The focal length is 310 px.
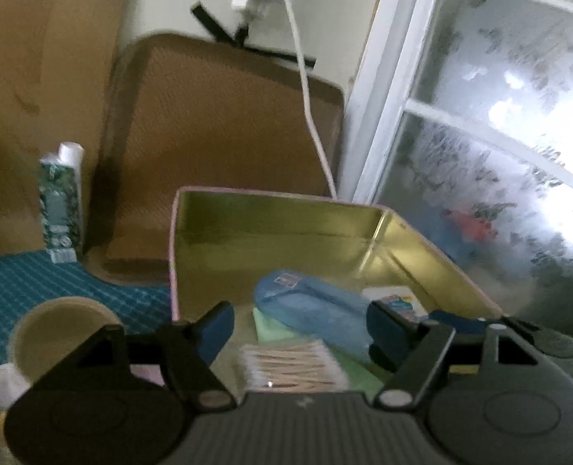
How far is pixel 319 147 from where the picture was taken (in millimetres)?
394

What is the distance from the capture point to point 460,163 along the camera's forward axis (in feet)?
1.412

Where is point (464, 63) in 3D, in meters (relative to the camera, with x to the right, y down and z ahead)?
(0.288, -0.283, 0.387)

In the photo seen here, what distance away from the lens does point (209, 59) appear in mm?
330

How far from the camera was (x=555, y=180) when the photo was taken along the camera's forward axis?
30.4 cm

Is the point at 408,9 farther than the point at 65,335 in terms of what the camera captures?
Yes

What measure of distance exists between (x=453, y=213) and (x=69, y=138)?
567 mm

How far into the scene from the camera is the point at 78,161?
10.65 inches

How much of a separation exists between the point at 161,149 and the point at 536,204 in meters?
0.521

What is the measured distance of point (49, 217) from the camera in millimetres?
262

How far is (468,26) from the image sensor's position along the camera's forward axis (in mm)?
360

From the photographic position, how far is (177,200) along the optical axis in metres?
0.306

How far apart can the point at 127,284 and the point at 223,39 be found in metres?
0.321

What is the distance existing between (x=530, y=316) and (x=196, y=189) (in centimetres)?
51.3

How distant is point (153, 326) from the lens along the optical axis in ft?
0.798

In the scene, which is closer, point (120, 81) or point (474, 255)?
point (120, 81)

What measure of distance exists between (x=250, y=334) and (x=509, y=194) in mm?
409

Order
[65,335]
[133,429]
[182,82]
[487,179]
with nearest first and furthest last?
[133,429]
[65,335]
[182,82]
[487,179]

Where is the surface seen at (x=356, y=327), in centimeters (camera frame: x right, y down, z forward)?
(6.1, 8.4, 25.7)

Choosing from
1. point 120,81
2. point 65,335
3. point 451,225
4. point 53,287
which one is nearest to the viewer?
point 65,335

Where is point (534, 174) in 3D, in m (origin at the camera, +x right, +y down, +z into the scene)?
(0.356, -0.086, 0.332)

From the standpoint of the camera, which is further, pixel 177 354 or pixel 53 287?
pixel 53 287

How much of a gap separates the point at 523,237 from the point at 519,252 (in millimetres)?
25
